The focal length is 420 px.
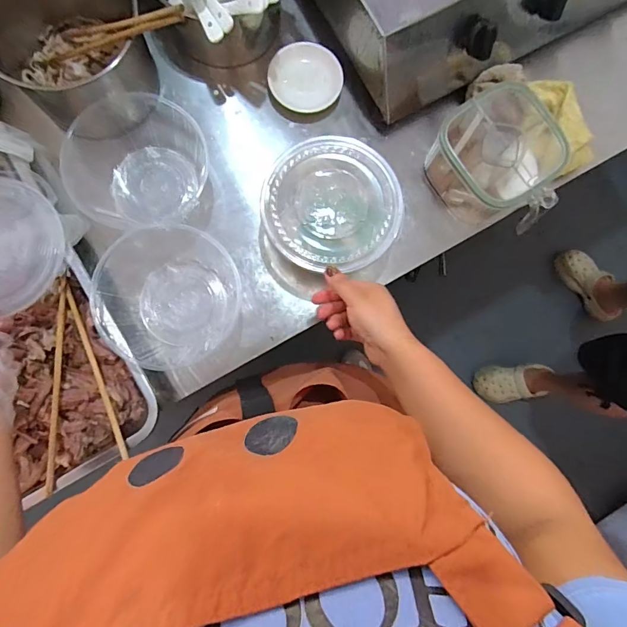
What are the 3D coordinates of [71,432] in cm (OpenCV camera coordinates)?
(-29.0, 14.3, 50.5)

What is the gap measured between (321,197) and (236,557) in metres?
0.392

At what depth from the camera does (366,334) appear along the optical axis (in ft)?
1.385

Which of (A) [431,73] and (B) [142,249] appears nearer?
(B) [142,249]

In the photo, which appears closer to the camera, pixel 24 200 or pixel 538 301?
pixel 24 200

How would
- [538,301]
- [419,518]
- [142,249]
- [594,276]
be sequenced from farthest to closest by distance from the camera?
1. [538,301]
2. [594,276]
3. [142,249]
4. [419,518]

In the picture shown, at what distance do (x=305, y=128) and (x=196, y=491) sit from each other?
20.08 inches

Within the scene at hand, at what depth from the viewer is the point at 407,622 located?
0.160 meters

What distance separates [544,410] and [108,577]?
1345mm

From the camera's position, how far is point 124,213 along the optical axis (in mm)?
550

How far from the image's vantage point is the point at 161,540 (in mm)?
194

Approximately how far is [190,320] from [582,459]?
1328 millimetres

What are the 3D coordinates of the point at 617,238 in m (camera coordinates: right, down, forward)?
(1.079, -0.266, 1.491)

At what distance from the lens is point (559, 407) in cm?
124.6

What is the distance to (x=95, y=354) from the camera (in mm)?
498

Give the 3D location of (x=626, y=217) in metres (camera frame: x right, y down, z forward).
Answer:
(1.082, -0.332, 1.455)

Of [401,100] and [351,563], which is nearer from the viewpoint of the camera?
[351,563]

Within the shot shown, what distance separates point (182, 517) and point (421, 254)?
0.459 m

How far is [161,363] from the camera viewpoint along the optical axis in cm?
51.9

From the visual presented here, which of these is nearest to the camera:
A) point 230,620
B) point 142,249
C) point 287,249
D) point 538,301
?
point 230,620

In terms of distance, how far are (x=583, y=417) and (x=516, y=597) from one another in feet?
4.358

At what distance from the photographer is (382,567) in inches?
6.84

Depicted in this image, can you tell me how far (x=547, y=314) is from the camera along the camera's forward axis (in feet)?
4.811
